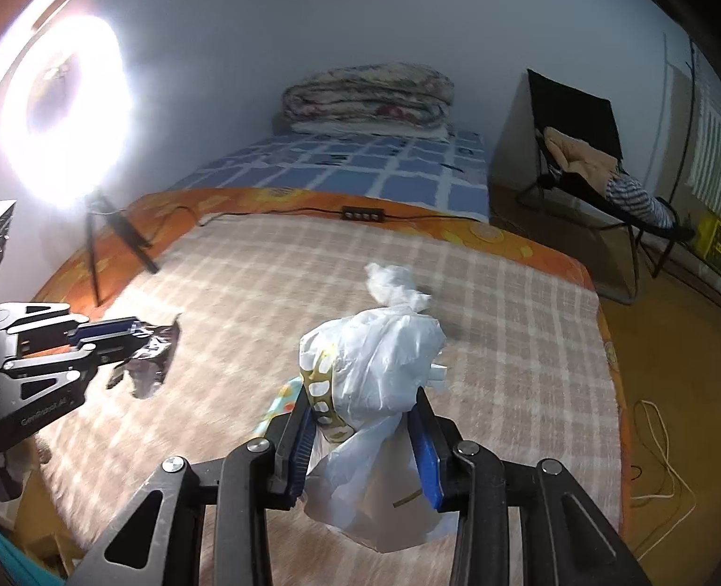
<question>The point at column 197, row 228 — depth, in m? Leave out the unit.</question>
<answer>0.446</answer>
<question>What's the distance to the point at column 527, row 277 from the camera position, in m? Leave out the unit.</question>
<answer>0.339</answer>
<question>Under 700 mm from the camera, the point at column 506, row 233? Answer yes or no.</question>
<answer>yes</answer>
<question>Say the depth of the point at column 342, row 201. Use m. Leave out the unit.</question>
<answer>0.509</answer>
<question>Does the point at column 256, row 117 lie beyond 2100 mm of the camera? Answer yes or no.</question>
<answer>no</answer>
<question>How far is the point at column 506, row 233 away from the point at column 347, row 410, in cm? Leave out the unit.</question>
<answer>47.2</answer>
